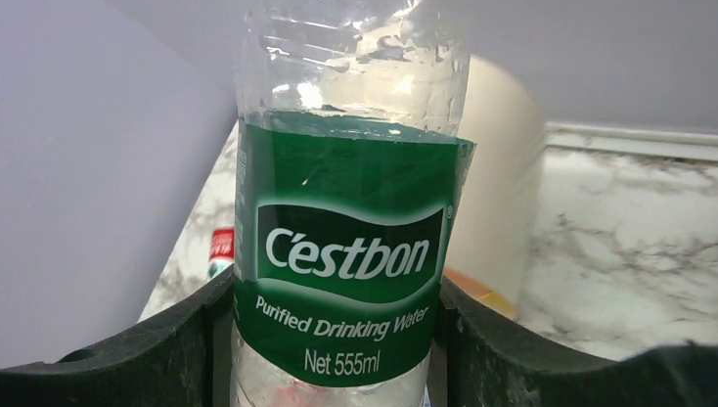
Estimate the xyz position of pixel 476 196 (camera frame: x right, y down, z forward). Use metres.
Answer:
(0.082, -0.005, 0.298)

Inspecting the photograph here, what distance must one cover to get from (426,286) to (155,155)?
817 mm

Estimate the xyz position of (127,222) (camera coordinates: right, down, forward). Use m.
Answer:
(-0.431, 0.036, 0.776)

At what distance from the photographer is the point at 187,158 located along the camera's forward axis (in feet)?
2.790

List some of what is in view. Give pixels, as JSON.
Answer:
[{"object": "clear Cestbon bottle", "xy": [348, 273]}]

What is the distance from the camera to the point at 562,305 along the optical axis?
0.431 metres

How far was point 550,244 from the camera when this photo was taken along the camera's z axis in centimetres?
46.2

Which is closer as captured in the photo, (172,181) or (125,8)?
(125,8)

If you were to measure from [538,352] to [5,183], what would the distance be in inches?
31.28

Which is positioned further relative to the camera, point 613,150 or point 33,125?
point 33,125

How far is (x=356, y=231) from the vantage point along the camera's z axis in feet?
0.277

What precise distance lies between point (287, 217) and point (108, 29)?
79.6 centimetres

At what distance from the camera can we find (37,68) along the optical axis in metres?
0.638

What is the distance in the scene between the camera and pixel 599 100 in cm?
45.5

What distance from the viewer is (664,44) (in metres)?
0.355

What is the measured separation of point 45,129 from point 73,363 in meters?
0.754

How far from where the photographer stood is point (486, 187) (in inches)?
11.95

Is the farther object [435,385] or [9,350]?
[9,350]
